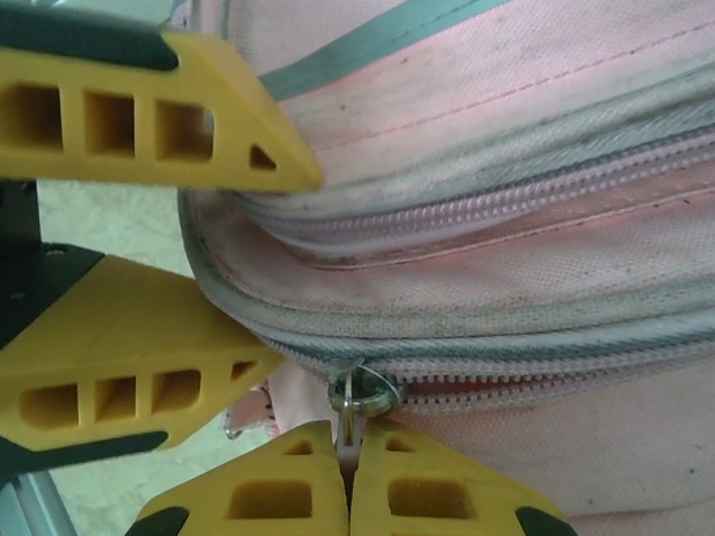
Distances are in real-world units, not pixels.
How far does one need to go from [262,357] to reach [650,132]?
0.278ft

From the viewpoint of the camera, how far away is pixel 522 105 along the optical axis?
3.26 inches

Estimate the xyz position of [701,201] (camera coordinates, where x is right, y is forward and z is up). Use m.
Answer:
(0.053, 0.079, 0.010)

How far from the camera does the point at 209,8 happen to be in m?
0.154

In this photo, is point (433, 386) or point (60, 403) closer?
point (433, 386)

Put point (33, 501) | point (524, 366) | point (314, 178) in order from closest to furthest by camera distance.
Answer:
1. point (524, 366)
2. point (314, 178)
3. point (33, 501)

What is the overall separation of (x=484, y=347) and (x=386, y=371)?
1.6 centimetres

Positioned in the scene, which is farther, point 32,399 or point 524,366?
point 32,399

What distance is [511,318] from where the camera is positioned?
0.077 metres

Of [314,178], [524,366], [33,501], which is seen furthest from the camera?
[33,501]

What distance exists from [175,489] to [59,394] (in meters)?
0.053

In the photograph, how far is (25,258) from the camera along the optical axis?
0.137 metres

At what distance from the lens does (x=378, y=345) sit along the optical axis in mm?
85

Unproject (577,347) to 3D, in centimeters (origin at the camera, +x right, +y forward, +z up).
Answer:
(3.2, 7.5, -1.2)

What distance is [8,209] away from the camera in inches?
4.97

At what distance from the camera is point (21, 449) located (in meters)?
0.101

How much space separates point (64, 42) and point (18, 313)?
66mm

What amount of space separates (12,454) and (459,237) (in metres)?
0.096

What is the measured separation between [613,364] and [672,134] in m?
0.035

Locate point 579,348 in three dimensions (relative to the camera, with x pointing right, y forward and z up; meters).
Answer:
(0.032, 0.075, -0.012)

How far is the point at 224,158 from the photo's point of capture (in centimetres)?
9.2

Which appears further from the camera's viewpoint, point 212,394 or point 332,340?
point 212,394

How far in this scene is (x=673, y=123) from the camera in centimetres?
7.5
